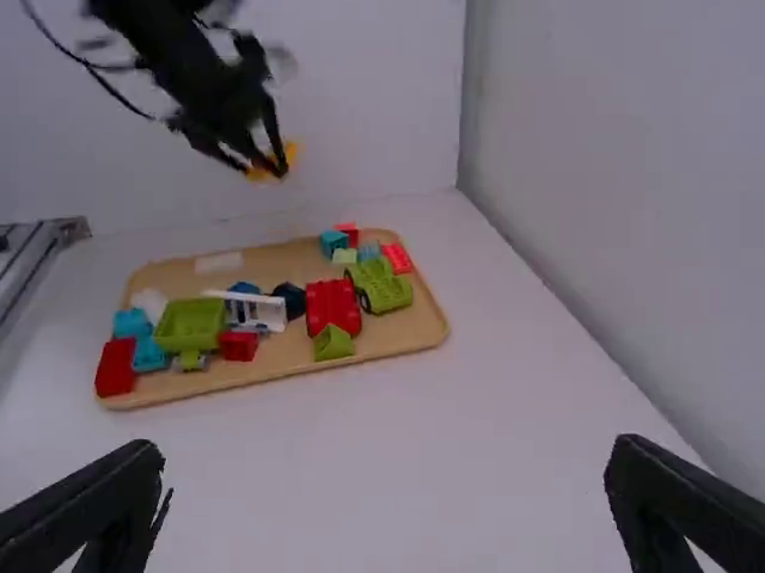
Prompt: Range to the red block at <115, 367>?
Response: 47.9 centimeters

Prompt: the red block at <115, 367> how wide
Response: 3.5 centimeters

